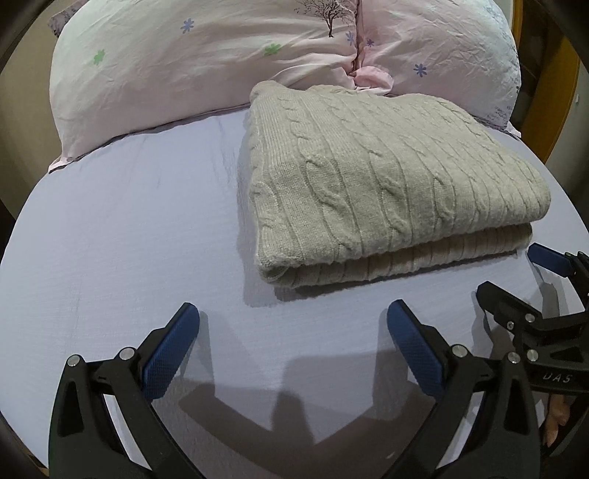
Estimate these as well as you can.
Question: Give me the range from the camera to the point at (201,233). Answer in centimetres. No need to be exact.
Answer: 14cm

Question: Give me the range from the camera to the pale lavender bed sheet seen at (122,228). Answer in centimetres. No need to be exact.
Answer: 14cm

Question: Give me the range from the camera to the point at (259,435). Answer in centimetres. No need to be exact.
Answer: 8cm

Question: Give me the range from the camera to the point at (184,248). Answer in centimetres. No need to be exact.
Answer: 14cm

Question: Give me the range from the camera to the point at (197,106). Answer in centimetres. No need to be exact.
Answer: 23cm

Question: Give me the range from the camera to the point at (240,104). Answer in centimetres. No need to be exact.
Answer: 25cm

